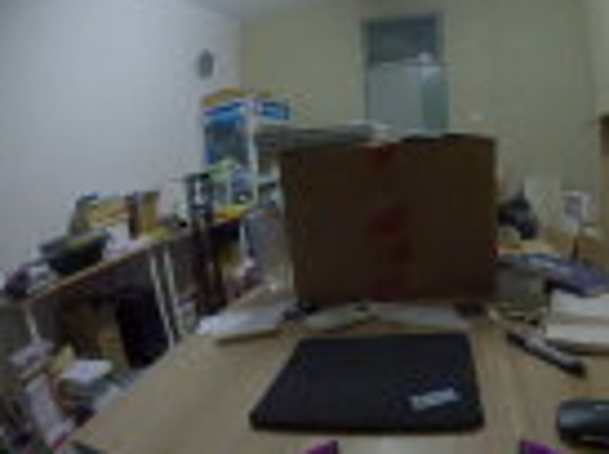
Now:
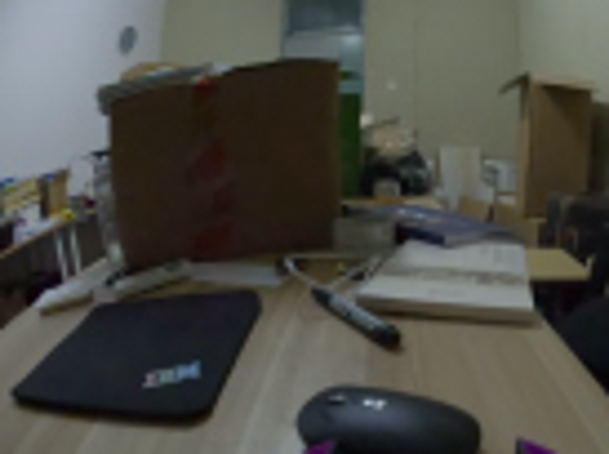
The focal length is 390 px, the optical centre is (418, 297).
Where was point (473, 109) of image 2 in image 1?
[552, 139]
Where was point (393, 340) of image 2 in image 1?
[581, 370]
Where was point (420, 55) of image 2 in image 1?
[499, 87]
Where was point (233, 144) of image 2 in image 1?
[410, 205]
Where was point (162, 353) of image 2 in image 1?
[411, 383]
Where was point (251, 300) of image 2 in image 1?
[460, 340]
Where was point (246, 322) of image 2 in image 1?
[466, 357]
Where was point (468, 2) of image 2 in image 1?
[541, 33]
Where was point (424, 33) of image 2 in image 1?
[501, 65]
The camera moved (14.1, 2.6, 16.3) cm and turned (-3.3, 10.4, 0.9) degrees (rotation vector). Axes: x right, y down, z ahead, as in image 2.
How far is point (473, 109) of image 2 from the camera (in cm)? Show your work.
In image 1: (552, 139)
Lens distortion: too large to triangulate
Depth by eye ~ 346.2 cm
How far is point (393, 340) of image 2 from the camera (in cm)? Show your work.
In image 1: (581, 370)
Lens distortion: too large to triangulate
Depth by eye ~ 31.8 cm
